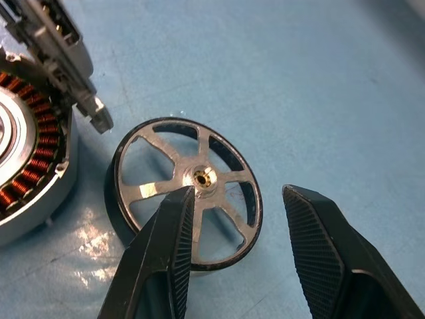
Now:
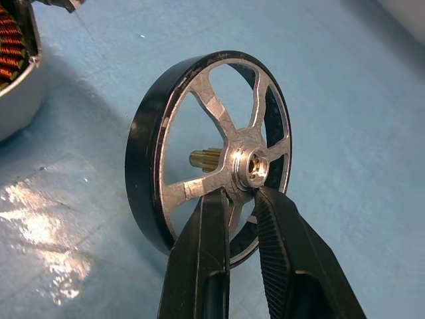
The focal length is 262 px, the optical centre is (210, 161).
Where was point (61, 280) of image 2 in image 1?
out of view
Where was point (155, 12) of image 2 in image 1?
[202, 87]
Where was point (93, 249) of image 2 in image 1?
out of view
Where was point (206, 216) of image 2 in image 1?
on the gripper
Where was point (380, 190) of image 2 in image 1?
out of view
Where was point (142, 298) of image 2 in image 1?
out of view
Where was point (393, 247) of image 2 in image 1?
out of view
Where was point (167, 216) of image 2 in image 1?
on the gripper
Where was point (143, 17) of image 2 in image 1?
[188, 92]
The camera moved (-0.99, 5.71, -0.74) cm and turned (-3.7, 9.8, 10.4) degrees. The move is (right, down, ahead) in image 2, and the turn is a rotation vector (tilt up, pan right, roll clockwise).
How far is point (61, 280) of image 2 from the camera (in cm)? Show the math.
In image 1: out of view, so can't triangulate
Estimated depth ≈ 12.0 cm
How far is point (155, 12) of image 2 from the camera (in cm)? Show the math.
In image 1: (202, 87)
Lens distortion: small
Without the rotation = (202, 87) rotated by (3.7, -9.8, -10.4) degrees = (140, 73)
Shift in y = 73 - 12 = 61 px
Pixels from centre = 73 - 161 = -88 px
Depth = (focal length * move down - pixels from centre * move ahead) / shift = (262 * 5.71 - (-88) * (-0.74)) / 61 = (1496.02 - 65.12) / 61 = 1430.9 / 61 = 23.5 cm
